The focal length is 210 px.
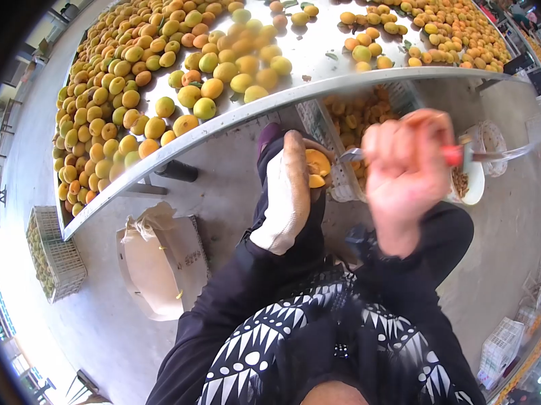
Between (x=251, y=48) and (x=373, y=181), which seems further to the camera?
(x=251, y=48)

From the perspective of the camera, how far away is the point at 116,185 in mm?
337

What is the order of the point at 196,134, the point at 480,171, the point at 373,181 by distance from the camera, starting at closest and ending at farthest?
the point at 373,181 → the point at 196,134 → the point at 480,171

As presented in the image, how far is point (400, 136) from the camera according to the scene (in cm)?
14.3

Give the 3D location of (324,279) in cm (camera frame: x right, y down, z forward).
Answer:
(9.6, 13.8, 34.9)

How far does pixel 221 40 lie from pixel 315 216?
0.428 meters

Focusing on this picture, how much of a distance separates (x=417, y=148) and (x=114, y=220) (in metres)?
1.149

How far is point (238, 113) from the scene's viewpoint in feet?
1.049

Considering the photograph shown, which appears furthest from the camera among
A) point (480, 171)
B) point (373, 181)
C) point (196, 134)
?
point (480, 171)

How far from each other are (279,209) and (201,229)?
615 mm

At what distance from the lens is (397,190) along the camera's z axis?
0.159 metres

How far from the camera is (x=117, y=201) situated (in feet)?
2.905

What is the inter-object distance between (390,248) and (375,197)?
0.232 feet

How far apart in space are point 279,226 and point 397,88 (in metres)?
0.676

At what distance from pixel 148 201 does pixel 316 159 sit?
0.796m

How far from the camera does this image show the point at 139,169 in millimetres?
333

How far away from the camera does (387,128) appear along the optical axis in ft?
0.506

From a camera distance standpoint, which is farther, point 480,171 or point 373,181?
point 480,171

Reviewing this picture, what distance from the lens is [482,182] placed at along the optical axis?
1.525ft

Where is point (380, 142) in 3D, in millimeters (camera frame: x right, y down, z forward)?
(96, -55, 161)

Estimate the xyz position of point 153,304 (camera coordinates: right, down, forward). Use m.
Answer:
(-0.389, 0.317, 0.534)

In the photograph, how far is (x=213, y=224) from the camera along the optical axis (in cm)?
76.4
